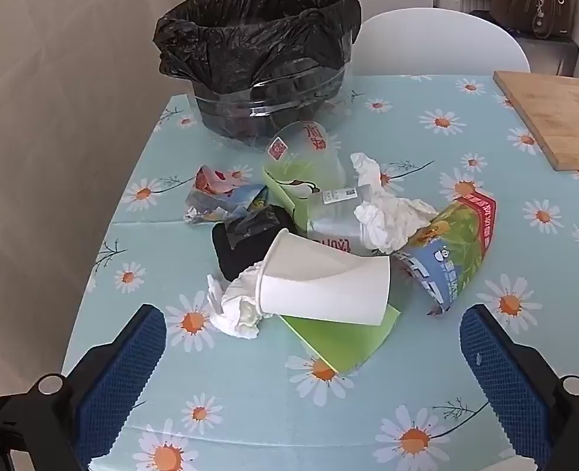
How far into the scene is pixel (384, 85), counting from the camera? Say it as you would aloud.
Fifty-five centimetres
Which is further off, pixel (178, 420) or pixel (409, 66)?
Pixel (409, 66)
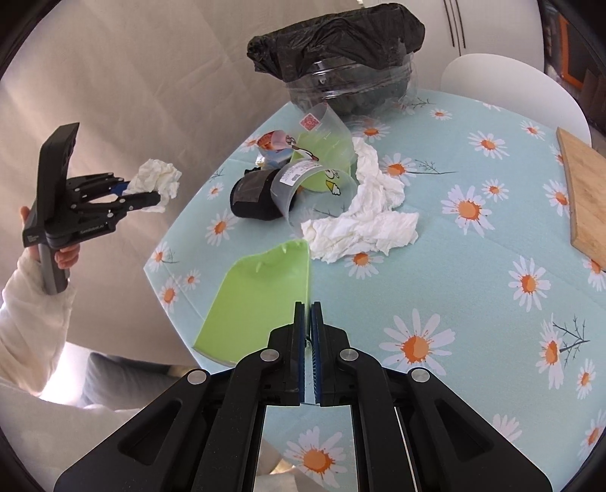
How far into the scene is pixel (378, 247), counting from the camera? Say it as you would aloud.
Twenty-one centimetres
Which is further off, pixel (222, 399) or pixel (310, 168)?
Pixel (310, 168)
